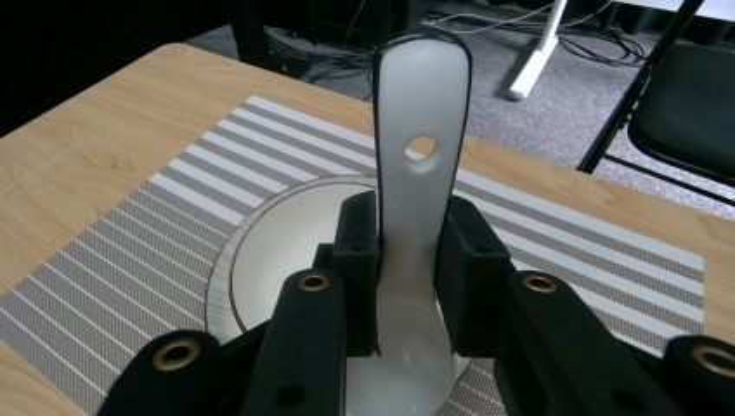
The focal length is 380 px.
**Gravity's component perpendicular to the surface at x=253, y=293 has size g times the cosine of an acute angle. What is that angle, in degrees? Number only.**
64

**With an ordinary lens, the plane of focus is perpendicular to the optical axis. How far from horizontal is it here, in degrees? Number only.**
39

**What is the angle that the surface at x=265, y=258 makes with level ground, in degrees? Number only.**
62

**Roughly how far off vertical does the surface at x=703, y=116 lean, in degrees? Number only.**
89

